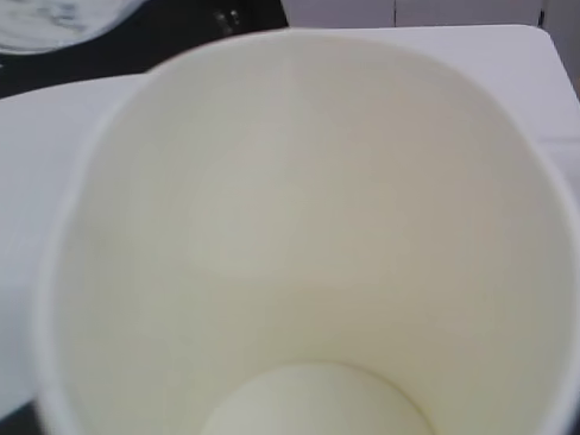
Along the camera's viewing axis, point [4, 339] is 309mm out.
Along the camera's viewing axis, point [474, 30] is 554mm out.
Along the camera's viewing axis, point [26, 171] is 430mm out.
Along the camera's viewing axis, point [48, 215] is 387mm out.
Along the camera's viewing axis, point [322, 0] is 1520mm out.
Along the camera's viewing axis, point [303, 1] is 1518mm out.
